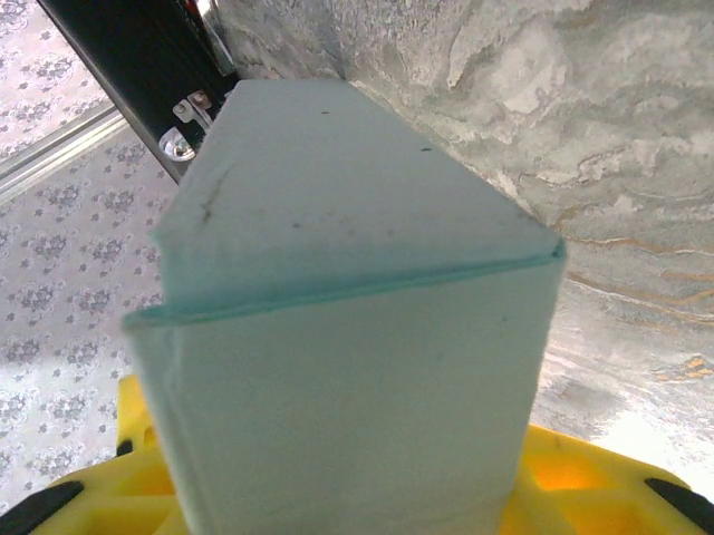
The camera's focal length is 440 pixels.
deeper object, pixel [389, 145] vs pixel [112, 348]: pixel [112, 348]
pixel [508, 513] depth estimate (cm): 6.1
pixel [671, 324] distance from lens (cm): 11.2
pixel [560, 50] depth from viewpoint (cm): 8.8
